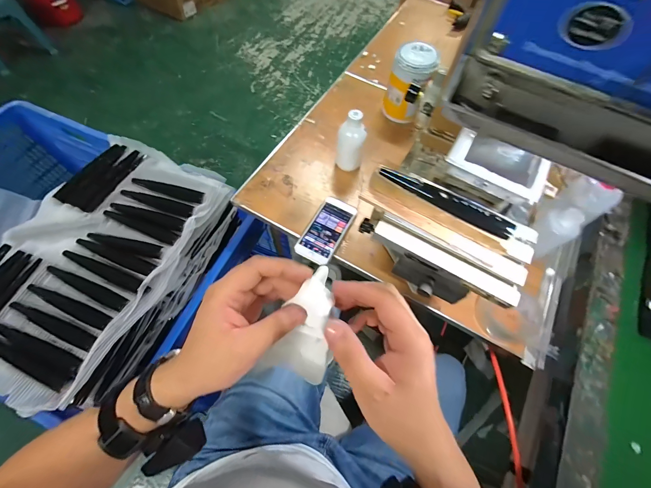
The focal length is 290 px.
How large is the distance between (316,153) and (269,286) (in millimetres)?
533

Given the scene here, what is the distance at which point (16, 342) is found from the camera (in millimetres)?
489

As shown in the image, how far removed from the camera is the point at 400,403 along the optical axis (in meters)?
0.23

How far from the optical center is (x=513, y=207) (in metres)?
0.51

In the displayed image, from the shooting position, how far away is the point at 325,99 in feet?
2.65

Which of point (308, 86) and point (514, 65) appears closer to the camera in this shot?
point (514, 65)

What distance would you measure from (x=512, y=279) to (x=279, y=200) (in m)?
0.47

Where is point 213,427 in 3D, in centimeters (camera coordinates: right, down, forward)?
(-19.0, 30.9, 48.9)

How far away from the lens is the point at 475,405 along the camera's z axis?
1103mm

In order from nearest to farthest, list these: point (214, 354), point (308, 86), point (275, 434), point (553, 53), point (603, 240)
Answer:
point (553, 53), point (214, 354), point (275, 434), point (603, 240), point (308, 86)

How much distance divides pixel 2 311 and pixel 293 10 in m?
2.65

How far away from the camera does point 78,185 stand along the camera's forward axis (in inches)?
24.74

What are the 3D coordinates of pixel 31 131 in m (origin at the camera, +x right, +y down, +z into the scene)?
(-0.921, -0.353, 0.907)

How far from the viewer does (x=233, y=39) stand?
7.030 feet

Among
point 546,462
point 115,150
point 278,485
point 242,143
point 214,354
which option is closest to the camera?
point 214,354

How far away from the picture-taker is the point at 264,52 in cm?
201.4

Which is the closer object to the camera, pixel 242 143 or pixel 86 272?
pixel 86 272

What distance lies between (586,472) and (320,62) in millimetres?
2228

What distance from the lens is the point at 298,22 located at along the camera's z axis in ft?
7.29

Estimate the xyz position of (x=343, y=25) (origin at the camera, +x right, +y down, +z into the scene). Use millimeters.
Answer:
(138, -1631, 2168)

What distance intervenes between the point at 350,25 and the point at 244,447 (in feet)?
8.52

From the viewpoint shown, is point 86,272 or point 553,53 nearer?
point 553,53

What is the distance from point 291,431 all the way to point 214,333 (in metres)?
0.35
